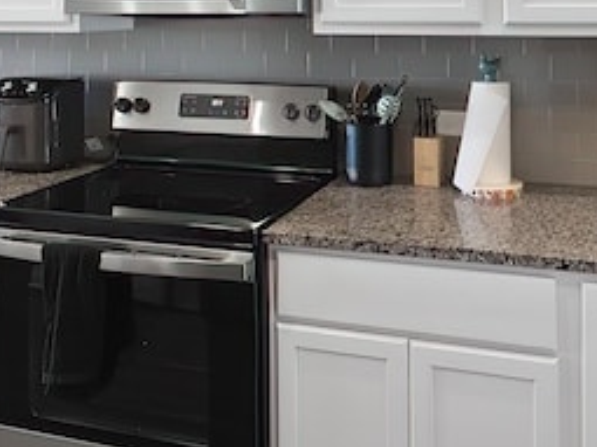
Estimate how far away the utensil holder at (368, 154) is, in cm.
261.5
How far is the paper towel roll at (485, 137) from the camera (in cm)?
244.7
